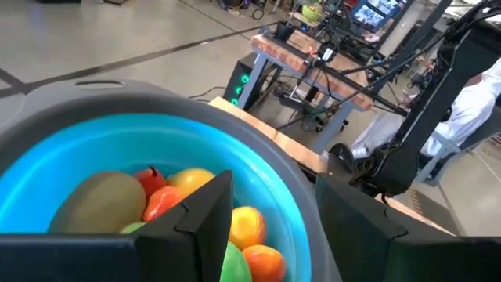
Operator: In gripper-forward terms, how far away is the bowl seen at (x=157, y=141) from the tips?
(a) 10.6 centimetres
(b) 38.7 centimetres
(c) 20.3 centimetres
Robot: (a)
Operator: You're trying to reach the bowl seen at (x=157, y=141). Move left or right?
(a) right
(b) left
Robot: (b)
